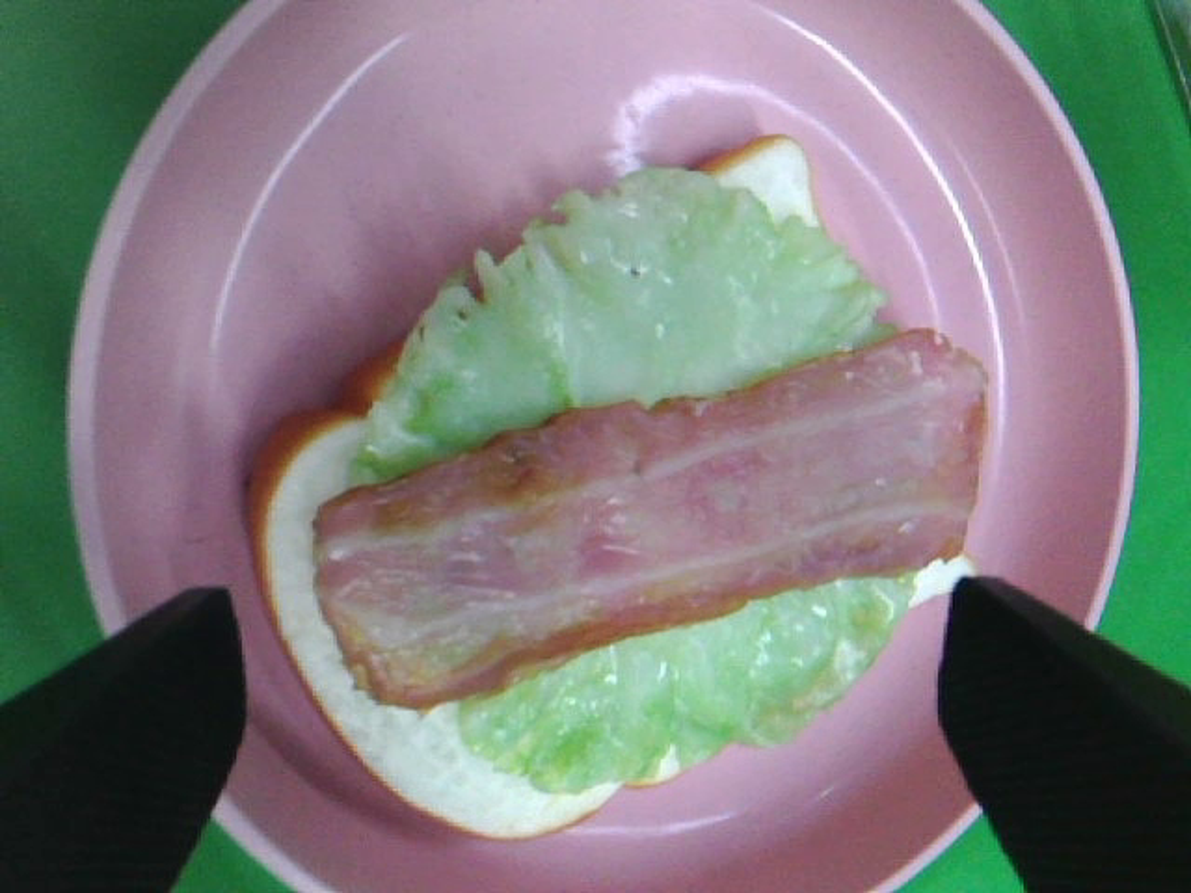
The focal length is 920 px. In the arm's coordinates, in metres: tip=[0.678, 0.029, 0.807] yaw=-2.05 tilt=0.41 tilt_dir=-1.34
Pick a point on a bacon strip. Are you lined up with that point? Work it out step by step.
Bacon strip: pixel (602, 525)
Spot straight below the gripper: (509, 558)
Offset right in the picture ~ 0.017 m
Offset up in the picture ~ 0.004 m
Picture right, in the arm's axes = (cos(yaw), sin(yaw)) = (cos(-2.05), sin(-2.05)) = (-0.461, -0.887)
Picture up, in the arm's axes = (-sin(yaw), cos(yaw)) = (0.887, -0.461)
Move = offset right * picture right + offset up * picture up = 0.017 * (-0.461, -0.887) + 0.004 * (0.887, -0.461) = (-0.004, -0.017) m
Goal = tip + move = (0.678, 0.029) + (-0.004, -0.017) = (0.674, 0.012) m
Length of the move = sqrt((-0.004)**2 + (-0.017)**2) = 0.017 m
Lined up (within 0.02 m)? 0.017 < 0.02, so yes
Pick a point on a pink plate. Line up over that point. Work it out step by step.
Pink plate: pixel (341, 147)
Spot straight below the gripper: (509, 558)
Offset right in the picture ~ -0.026 m
Offset up in the picture ~ 0.072 m
Picture right, in the arm's axes = (cos(yaw), sin(yaw)) = (cos(-2.05), sin(-2.05)) = (-0.461, -0.887)
Picture up, in the arm's axes = (-sin(yaw), cos(yaw)) = (0.887, -0.461)
Move = offset right * picture right + offset up * picture up = -0.026 * (-0.461, -0.887) + 0.072 * (0.887, -0.461) = (0.076, -0.010) m
Goal = tip + move = (0.678, 0.029) + (0.076, -0.010) = (0.754, 0.019) m
Length of the move = sqrt(0.076**2 + (-0.010)**2) = 0.077 m
Lined up before moving (within 0.02 m)? 0.077 >= 0.02, so no
